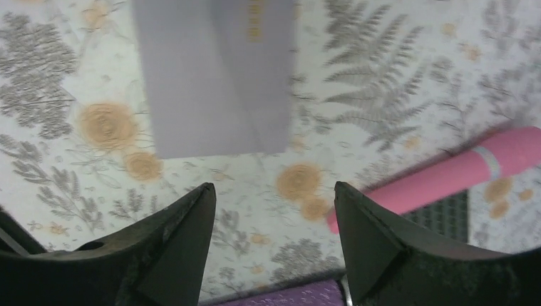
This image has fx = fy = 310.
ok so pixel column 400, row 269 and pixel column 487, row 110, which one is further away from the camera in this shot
pixel column 487, row 110
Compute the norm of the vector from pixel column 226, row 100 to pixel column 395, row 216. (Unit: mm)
178 mm
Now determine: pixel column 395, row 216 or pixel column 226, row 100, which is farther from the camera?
pixel column 226, row 100
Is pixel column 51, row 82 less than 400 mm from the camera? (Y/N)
Y
